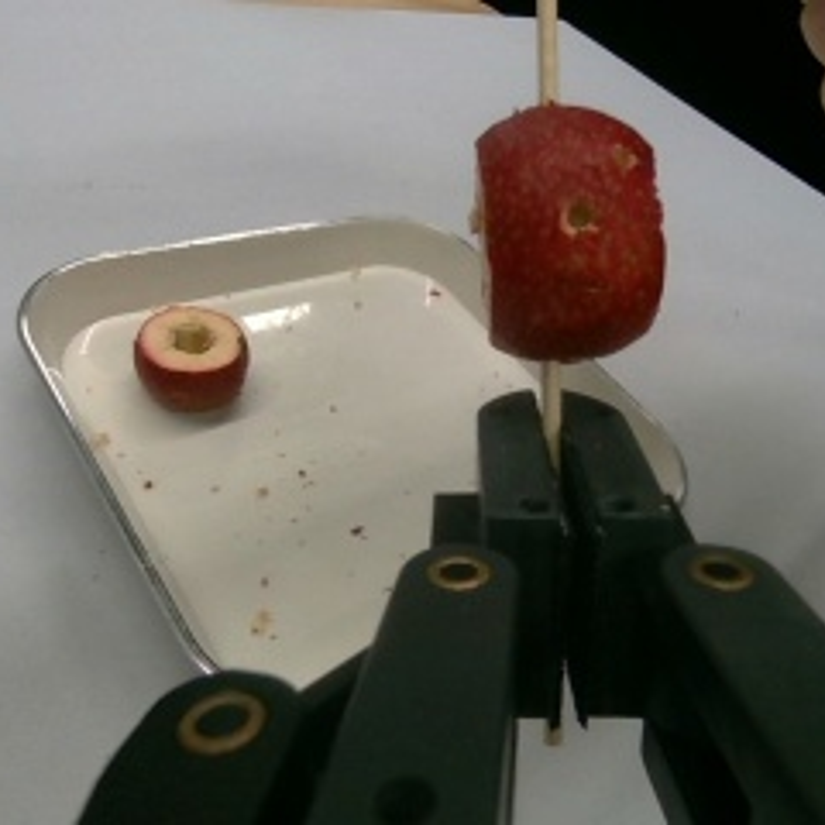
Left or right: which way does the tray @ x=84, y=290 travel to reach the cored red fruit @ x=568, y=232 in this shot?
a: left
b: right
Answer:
b
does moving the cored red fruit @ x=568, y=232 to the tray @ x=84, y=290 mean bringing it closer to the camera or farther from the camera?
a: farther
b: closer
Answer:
a
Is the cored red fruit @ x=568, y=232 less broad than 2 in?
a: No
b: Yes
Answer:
b
